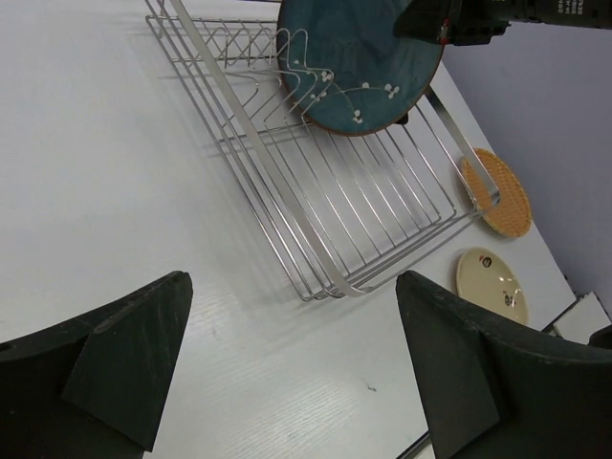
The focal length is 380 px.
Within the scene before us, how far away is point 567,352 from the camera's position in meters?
0.065

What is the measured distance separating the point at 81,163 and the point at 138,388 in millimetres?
304

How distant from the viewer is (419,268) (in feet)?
1.677

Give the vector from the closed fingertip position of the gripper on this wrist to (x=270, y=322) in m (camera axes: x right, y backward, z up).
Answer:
(-0.032, -0.221, -0.071)

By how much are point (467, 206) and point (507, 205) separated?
0.369ft

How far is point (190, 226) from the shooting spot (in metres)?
0.367

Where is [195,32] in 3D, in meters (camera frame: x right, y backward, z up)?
(-0.103, -0.338, 0.184)

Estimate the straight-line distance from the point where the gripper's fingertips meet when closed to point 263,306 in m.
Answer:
0.234

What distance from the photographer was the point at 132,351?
0.324 feet

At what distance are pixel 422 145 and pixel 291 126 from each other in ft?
0.850

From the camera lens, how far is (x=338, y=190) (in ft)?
1.600

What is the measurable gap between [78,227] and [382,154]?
0.411 meters

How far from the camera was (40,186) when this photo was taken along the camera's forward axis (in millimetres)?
313

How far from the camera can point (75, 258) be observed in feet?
1.001

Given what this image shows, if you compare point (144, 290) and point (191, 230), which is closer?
point (144, 290)

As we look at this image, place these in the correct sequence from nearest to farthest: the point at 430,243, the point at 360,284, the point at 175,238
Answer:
the point at 175,238
the point at 360,284
the point at 430,243

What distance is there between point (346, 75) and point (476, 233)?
1.138ft

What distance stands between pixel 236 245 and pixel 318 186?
0.471ft

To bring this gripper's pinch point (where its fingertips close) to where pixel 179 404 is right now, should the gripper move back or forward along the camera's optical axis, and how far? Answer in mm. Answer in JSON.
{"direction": "forward", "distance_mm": 153}

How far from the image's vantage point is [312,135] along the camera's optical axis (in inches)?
19.87

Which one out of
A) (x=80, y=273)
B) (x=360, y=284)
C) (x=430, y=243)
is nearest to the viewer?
(x=80, y=273)

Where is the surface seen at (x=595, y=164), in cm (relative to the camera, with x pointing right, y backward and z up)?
(53.6, -69.2, 13.1)

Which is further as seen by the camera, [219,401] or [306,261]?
[306,261]

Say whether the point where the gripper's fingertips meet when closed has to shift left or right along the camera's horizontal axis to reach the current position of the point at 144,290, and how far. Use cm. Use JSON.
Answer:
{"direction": "left", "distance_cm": 4.6}

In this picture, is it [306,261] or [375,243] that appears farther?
[375,243]

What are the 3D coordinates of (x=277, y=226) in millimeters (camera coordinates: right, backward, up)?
(-34, -418, 10)

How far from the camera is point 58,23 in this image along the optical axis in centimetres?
38.0
